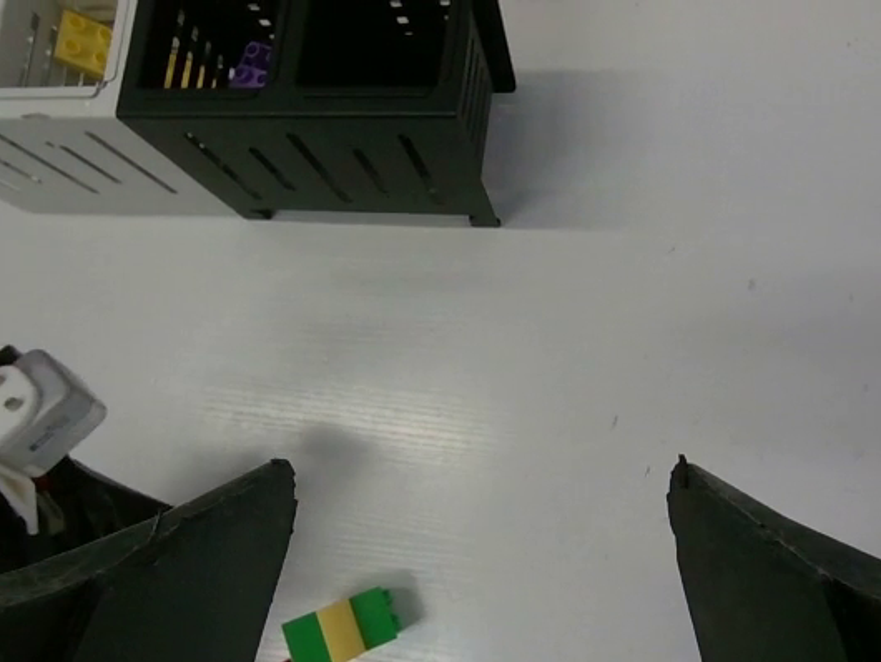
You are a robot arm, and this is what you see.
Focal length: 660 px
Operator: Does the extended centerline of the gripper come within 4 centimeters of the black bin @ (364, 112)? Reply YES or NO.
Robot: NO
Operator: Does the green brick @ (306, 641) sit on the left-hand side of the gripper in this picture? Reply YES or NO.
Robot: YES
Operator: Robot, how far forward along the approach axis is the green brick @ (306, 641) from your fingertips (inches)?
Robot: 1.6 inches
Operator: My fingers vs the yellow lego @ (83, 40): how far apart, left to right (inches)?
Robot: left: 10.2 inches
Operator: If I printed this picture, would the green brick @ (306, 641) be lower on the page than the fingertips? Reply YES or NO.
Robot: YES
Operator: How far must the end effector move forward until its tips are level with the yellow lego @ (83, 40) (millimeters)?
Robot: 344 millimeters
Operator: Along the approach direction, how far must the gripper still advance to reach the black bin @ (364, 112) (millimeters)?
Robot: 228 millimeters
